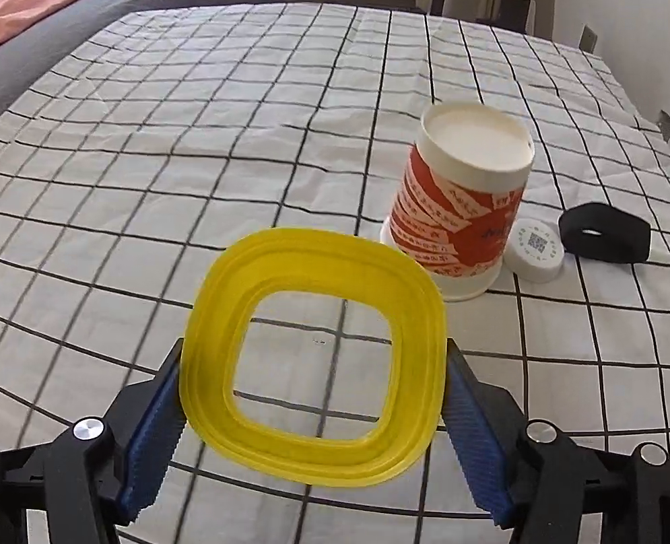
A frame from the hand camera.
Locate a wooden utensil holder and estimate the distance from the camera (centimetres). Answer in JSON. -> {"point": null, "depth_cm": null}
Locate the small white round lid with one point. Answer in JSON. -> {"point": [538, 250]}
Camera distance of point (312, 138) in centimetres? No need to be exact. Answer in JSON. -> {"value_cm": 28}
